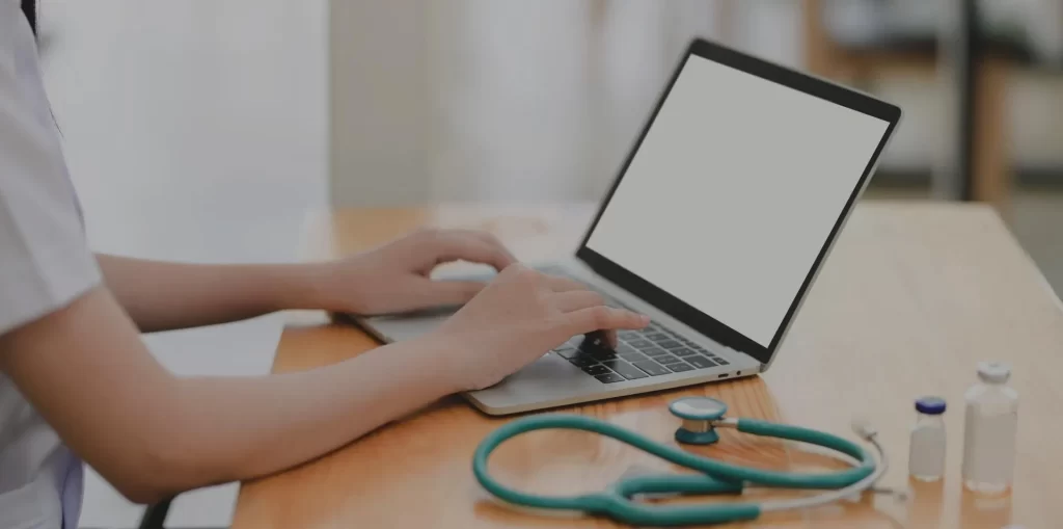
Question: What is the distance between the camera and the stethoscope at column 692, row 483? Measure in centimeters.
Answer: 108.0

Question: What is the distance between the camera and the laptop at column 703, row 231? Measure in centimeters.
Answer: 137.9

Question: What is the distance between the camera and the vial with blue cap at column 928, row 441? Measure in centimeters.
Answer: 109.8

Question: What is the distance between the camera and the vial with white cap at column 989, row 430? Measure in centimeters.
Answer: 108.9

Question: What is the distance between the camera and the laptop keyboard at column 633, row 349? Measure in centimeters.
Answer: 129.5

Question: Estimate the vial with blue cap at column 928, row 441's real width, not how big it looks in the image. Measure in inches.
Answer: 0.8

